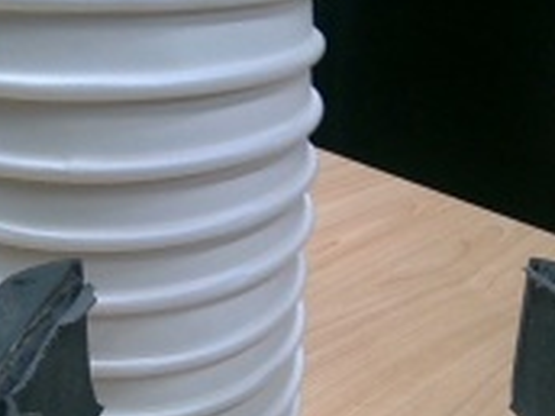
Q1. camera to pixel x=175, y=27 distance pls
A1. 11.6 cm

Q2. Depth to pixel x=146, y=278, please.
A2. 13.1 cm

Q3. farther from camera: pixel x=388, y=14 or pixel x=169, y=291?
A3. pixel x=388, y=14

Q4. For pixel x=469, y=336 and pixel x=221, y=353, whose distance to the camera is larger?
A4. pixel x=469, y=336

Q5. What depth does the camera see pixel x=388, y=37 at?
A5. 135.1 cm

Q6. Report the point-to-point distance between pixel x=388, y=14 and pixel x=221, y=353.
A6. 127.0 cm

